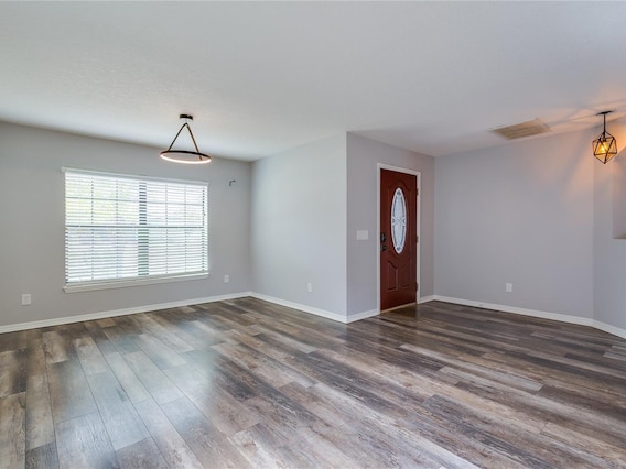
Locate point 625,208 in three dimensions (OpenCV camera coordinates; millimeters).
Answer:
(3765, -311, 3856)

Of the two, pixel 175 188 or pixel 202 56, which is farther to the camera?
pixel 175 188

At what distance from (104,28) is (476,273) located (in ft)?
17.7

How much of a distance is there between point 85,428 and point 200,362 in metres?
1.08

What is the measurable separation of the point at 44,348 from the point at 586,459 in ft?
15.2

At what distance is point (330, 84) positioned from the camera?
2.97 m

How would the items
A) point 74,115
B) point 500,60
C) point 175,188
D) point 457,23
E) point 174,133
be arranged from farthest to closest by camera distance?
point 175,188, point 174,133, point 74,115, point 500,60, point 457,23

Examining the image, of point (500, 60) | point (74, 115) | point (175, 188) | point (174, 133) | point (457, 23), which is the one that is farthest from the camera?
point (175, 188)

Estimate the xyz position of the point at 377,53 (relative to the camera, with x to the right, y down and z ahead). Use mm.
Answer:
(478, -1334, 2432)

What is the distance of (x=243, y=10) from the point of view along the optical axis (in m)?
1.99

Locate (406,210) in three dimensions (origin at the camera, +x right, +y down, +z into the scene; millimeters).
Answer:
(1528, -386, 5379)

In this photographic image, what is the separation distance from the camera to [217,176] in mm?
5925

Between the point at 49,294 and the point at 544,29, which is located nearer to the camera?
the point at 544,29

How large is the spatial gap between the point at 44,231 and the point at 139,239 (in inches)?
43.7

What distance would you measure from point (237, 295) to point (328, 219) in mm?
2575

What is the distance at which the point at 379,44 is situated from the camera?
2.31 m

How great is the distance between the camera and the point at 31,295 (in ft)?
14.3

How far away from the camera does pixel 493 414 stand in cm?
216

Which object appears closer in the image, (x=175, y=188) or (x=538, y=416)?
(x=538, y=416)

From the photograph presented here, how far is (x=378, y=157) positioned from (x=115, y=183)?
12.7 feet

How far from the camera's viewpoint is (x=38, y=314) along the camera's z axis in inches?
173

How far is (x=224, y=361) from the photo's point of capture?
10.3 feet

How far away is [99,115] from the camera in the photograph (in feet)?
12.5
